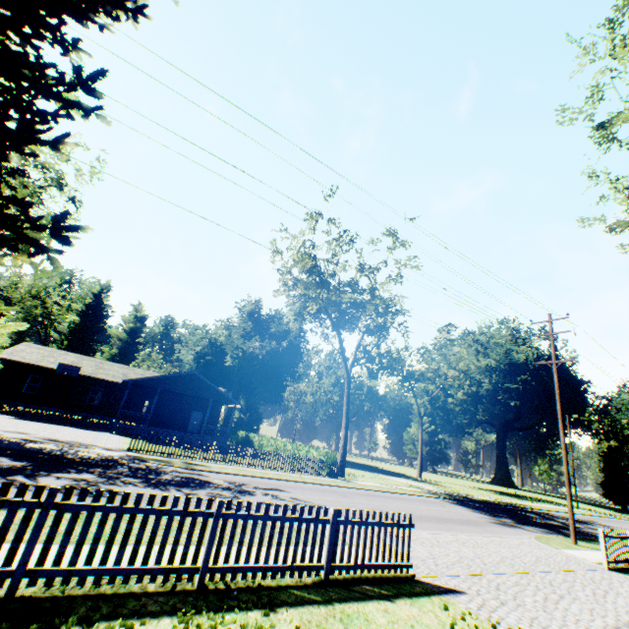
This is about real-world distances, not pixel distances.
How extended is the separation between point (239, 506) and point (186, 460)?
1524 cm

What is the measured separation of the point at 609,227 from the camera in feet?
55.9

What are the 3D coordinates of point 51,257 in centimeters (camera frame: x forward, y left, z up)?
(459, 384, 83)

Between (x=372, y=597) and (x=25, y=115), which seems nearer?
(x=25, y=115)

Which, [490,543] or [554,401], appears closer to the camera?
[490,543]

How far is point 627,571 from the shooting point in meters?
11.9

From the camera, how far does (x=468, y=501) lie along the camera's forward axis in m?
26.0

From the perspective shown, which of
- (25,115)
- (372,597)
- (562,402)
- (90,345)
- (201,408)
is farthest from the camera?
(562,402)

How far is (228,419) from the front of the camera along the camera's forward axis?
170 feet

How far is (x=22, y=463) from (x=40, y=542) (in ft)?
26.3

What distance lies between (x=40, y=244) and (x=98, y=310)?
222 ft

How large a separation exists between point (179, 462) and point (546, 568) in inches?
658

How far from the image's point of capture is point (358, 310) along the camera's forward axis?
2628 centimetres

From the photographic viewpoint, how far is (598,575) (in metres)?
10.6

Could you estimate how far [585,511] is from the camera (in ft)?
125

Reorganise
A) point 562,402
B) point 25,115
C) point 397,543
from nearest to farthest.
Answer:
point 25,115 < point 397,543 < point 562,402

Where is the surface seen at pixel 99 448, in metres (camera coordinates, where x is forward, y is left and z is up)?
(17.80, 12.15, -7.59)

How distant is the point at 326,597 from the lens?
18.7 ft

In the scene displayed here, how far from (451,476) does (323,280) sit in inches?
2711

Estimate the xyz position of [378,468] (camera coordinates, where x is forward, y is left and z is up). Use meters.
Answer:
(50.66, -10.37, -24.77)

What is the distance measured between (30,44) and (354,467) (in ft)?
149

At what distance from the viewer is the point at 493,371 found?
6181 centimetres

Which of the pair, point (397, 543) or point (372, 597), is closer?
point (372, 597)
